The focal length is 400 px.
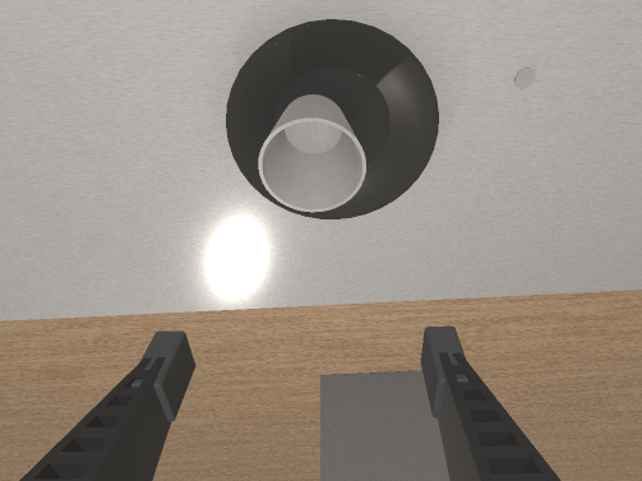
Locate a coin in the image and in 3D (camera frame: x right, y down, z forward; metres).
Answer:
[525, 78], at (0.188, -0.149, 0.361)

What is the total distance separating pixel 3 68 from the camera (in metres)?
0.362

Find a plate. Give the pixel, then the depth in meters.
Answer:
(358, 86), 0.365 meters

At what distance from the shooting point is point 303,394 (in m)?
2.585

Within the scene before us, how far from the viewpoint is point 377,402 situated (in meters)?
2.269

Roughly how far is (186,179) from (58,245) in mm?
199

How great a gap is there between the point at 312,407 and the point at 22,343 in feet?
5.610

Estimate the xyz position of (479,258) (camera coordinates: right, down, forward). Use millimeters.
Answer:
(208, 23, 515)

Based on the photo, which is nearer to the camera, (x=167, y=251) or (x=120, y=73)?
(x=120, y=73)

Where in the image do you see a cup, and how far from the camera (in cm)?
[312, 157], 40.0 cm

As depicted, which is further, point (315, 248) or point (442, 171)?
point (315, 248)

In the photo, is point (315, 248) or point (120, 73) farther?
point (315, 248)

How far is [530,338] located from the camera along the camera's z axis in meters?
2.197

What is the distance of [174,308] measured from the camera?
578 millimetres

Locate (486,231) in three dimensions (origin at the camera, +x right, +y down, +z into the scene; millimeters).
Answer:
(206, -11, 485)

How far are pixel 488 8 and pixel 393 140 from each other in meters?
0.134

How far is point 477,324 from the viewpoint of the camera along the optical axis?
6.915 feet

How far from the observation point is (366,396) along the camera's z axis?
2303mm

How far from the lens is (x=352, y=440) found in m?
2.121

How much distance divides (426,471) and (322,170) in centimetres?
208.5
